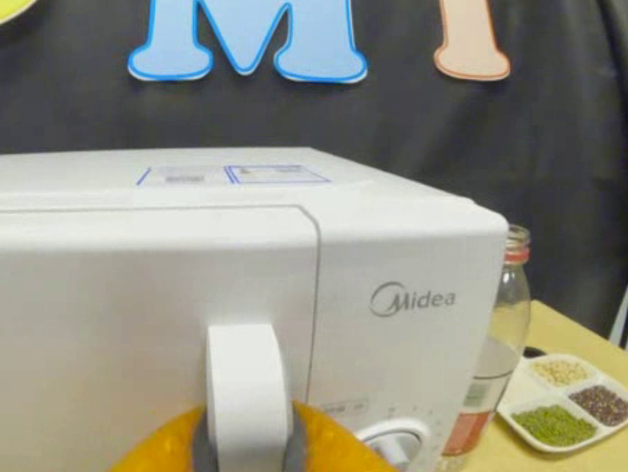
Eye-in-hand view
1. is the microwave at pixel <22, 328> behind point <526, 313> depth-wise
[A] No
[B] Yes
[A] No
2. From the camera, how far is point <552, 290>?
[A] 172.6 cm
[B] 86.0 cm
[B] 86.0 cm
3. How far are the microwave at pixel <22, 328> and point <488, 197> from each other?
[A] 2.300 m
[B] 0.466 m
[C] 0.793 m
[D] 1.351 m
[C] 0.793 m
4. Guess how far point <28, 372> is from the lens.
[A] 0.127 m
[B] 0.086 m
[A] 0.127 m
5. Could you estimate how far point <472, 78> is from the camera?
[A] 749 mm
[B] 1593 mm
[A] 749 mm
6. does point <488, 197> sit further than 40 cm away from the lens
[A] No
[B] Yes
[B] Yes
